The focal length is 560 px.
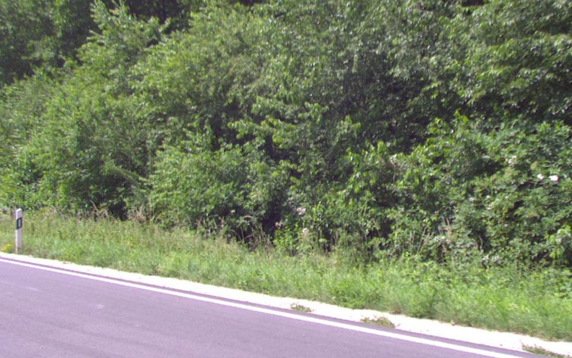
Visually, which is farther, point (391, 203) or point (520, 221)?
point (391, 203)

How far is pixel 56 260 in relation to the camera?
501 inches

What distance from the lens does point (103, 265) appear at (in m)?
11.3

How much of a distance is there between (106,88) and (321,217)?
13.7 meters

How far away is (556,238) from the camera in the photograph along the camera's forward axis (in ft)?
28.9

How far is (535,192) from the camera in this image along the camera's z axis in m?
9.84

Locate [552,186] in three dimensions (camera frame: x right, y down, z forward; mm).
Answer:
(4724, 135, 9803)

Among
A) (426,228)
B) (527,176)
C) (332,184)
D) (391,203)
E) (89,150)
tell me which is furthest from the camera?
(89,150)

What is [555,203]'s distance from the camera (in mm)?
9380

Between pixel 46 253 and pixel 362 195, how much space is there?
7443mm

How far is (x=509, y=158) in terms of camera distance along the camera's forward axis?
420 inches

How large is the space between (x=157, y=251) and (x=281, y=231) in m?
3.23

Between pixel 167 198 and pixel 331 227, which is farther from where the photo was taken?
pixel 167 198

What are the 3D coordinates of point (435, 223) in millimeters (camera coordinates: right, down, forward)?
(3101, 905, 11512)

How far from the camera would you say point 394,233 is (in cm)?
1223

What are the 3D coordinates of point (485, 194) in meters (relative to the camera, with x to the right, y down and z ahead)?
(3.85, 0.29, 10.70)

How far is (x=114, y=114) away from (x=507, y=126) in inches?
541

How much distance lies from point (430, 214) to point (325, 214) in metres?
2.44

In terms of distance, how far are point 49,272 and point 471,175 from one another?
330 inches

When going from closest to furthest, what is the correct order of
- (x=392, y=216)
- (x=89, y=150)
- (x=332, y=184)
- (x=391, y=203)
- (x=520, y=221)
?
(x=520, y=221), (x=392, y=216), (x=391, y=203), (x=332, y=184), (x=89, y=150)

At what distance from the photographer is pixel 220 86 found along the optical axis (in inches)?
640

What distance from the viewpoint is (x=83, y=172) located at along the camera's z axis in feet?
76.9
